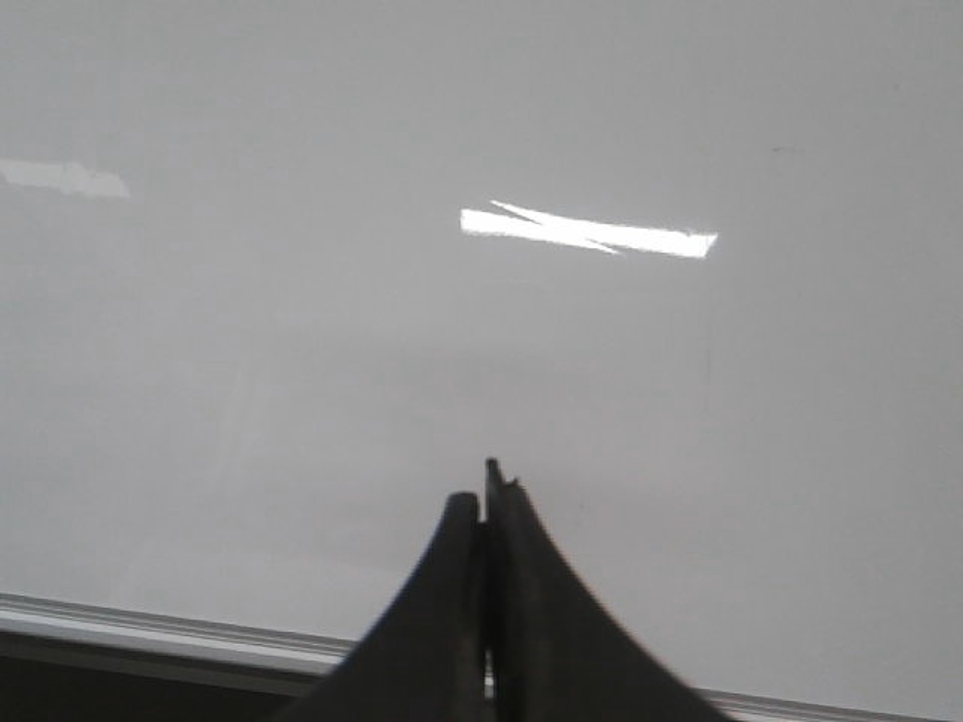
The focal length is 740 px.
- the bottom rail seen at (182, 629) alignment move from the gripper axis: left 5.7 inches, down 7.2 inches
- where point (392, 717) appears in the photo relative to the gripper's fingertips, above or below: below
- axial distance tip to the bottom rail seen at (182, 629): 7.4 inches
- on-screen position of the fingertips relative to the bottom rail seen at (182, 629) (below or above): above
